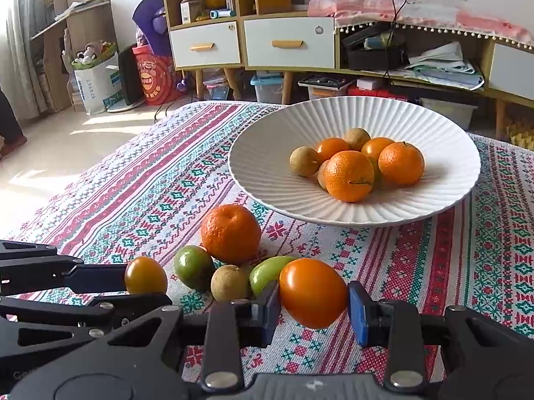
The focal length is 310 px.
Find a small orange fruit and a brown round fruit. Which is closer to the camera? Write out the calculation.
Small orange fruit: at (401, 160), depth ≈ 22.9 cm
Brown round fruit: at (305, 160), depth ≈ 25.5 cm
Compare the depths: 22.9 < 25.5
Answer: small orange fruit
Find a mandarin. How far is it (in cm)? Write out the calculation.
Location: (230, 230)
Edge pixels: (200, 226), (259, 241)
Size in the image = √((259 − 200)² + (241 − 226)²) = 61 px
True size ≈ 4.2 cm
Depth = focal length × true size / size in the image = 310 × 4.2 / 61 = 21.3 cm
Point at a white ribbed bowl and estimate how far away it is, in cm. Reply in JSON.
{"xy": [260, 152], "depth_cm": 27.2}
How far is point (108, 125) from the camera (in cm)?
135.1
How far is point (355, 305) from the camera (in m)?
0.111
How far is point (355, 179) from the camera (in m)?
0.217
